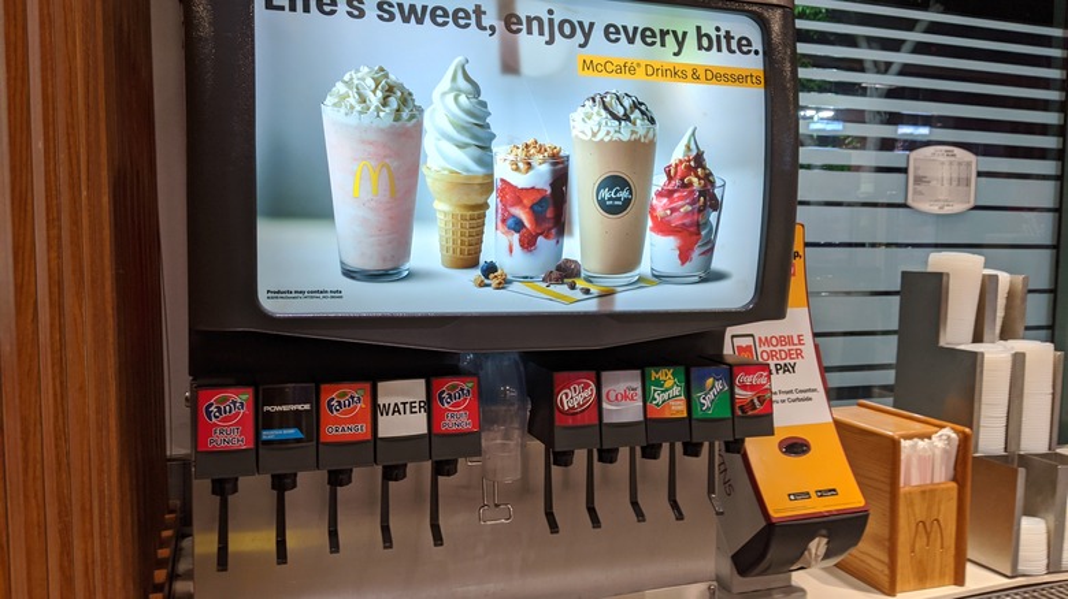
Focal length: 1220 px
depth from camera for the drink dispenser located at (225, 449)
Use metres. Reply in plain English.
Maybe 1.46 m.
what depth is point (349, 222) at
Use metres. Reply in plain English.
I'd estimate 1.49 m.
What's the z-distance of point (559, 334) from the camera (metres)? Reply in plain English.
Estimated at 1.57 m.
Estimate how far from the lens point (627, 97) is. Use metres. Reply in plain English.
Close to 1.58 m.
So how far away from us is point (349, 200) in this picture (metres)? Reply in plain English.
Roughly 1.49 m.
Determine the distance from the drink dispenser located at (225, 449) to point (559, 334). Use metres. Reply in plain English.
Somewhere around 0.44 m.
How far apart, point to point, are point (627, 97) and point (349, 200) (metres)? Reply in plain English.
approx 0.38 m
